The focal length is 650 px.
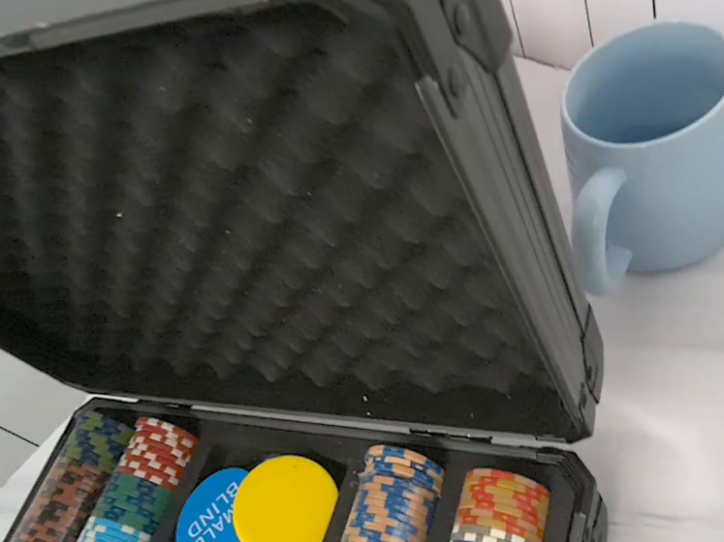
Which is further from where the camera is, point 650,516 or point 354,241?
point 650,516

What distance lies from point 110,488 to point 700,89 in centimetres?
37.9

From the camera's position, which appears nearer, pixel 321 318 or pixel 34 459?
pixel 321 318

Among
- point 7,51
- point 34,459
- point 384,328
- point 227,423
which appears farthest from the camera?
point 34,459

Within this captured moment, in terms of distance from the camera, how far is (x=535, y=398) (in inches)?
9.55

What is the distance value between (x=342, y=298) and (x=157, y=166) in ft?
0.23

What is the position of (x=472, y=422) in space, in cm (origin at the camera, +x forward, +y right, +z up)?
(26.4, 4.6, -5.9)

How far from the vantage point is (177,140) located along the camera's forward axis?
210 millimetres

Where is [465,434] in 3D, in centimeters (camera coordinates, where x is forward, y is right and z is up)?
(27.3, 4.5, -6.6)

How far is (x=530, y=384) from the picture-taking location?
238 mm

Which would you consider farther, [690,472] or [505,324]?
[690,472]

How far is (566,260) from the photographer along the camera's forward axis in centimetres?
21.2

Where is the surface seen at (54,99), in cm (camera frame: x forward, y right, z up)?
(21.7, -8.5, 4.3)

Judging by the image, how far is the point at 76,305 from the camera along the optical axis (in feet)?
1.09

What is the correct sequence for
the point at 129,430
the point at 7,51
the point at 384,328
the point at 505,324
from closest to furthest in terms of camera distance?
the point at 7,51 < the point at 505,324 < the point at 384,328 < the point at 129,430

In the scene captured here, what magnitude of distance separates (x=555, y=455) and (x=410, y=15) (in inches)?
7.31

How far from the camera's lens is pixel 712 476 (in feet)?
0.92

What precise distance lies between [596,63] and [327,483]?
0.843 ft

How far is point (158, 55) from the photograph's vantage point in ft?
0.61

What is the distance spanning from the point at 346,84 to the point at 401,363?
12.7 cm

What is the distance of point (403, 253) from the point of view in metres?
0.21

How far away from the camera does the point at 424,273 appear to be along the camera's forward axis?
8.28 inches

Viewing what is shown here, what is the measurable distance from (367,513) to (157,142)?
15.8 cm
